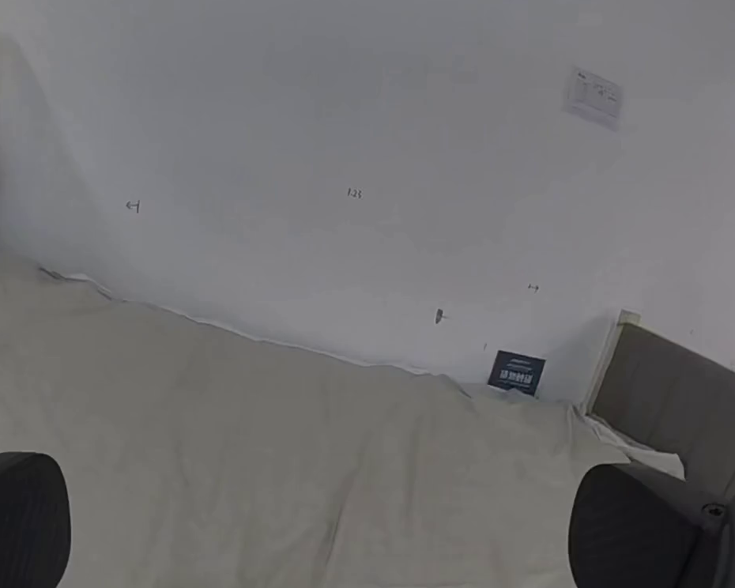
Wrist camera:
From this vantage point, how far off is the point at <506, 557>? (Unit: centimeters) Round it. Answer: about 58 centimeters
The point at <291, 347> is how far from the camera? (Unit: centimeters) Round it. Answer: about 122 centimeters
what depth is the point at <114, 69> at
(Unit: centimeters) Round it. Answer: about 112 centimeters
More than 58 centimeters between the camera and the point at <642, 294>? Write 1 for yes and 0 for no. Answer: 1
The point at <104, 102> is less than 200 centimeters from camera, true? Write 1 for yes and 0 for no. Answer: 1
